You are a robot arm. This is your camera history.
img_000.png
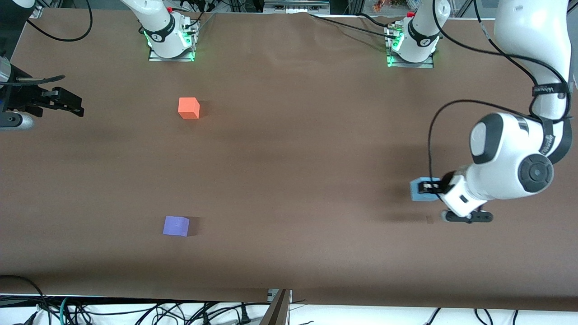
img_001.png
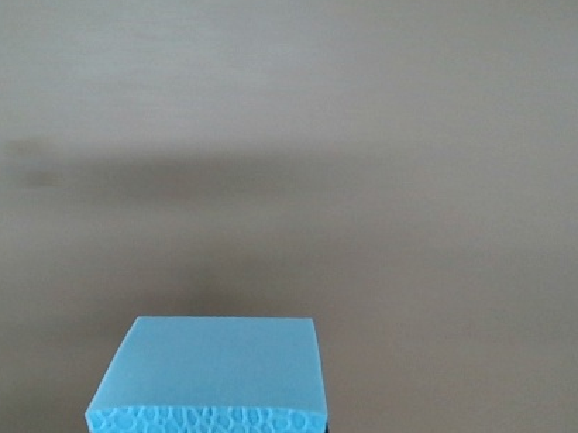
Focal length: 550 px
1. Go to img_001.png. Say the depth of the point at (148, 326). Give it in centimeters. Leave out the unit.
16.9
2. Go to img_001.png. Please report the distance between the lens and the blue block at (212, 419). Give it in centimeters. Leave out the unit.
12.7
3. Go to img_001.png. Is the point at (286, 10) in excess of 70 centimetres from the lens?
no
